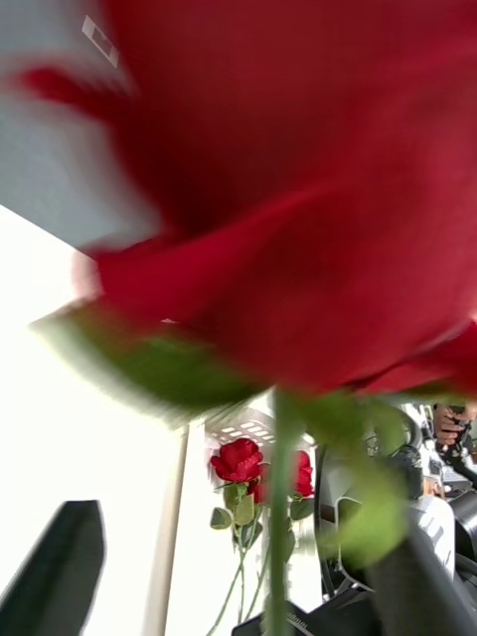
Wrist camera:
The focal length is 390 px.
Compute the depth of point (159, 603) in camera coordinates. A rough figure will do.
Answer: About 0.50 metres
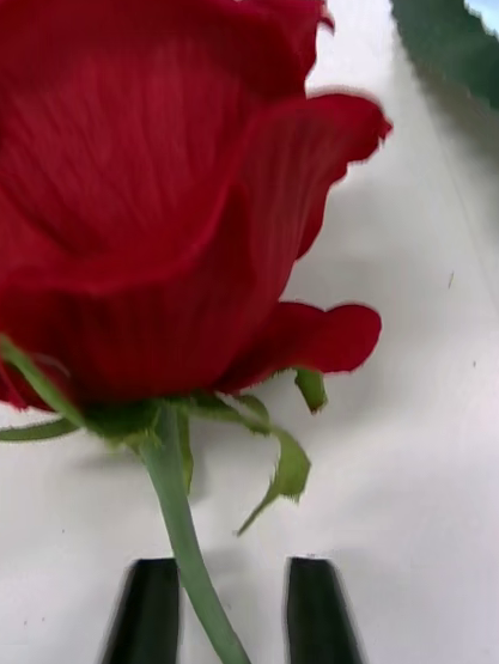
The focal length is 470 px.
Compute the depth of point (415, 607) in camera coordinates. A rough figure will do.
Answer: About 0.12 metres
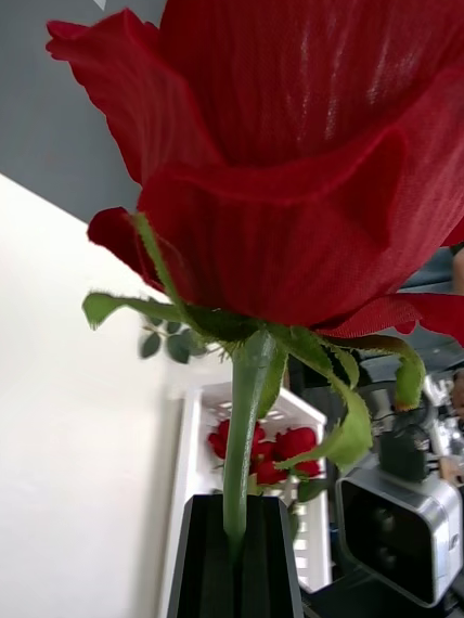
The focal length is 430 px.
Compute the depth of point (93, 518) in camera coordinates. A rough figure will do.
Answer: About 0.47 metres
